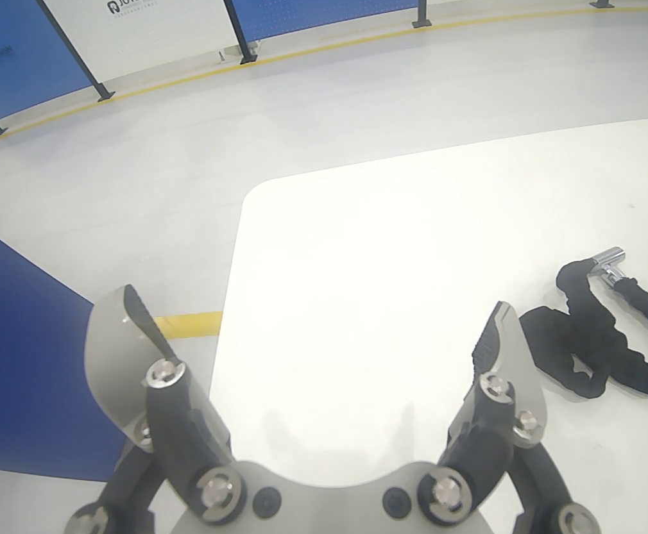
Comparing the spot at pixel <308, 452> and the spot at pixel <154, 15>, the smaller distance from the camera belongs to the spot at pixel <308, 452>.
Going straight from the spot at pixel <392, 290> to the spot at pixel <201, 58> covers 3.143 m.
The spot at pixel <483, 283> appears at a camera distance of 0.335 m.
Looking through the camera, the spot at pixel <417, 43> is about 2.280 m away.
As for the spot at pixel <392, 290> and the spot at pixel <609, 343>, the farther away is the spot at pixel <392, 290>.
